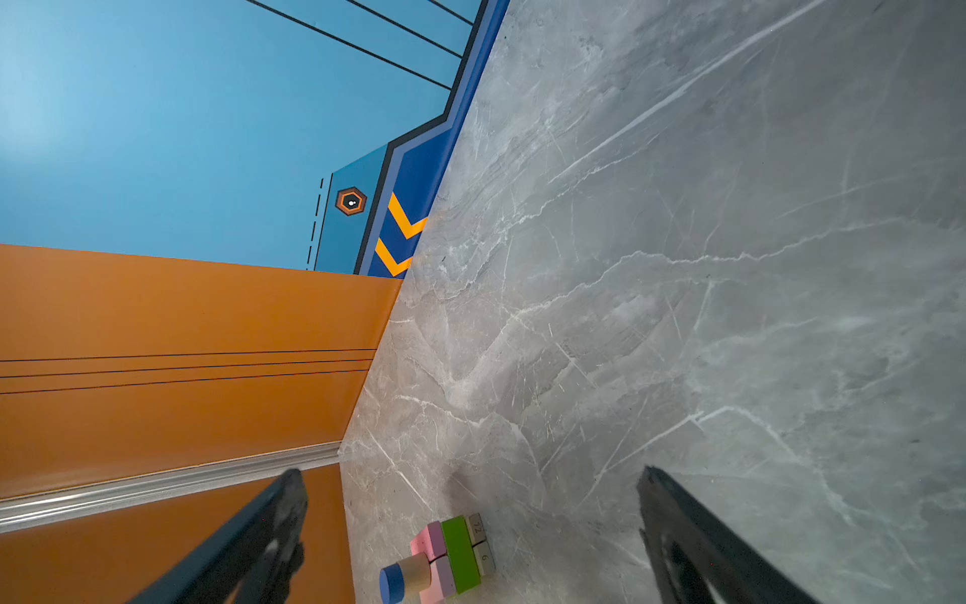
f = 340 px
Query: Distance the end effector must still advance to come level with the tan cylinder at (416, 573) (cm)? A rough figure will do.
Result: 12 centimeters
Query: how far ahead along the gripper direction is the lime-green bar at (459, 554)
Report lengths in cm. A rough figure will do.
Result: 14 centimeters
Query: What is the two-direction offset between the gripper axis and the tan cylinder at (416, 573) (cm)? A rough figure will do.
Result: 5 centimeters left and 30 centimeters down
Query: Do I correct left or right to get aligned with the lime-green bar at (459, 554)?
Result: Left
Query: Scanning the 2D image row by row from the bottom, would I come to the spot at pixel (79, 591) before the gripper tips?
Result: Yes
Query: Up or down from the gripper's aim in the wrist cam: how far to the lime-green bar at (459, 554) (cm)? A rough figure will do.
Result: 30 centimeters down
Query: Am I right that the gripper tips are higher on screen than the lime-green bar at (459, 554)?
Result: Yes
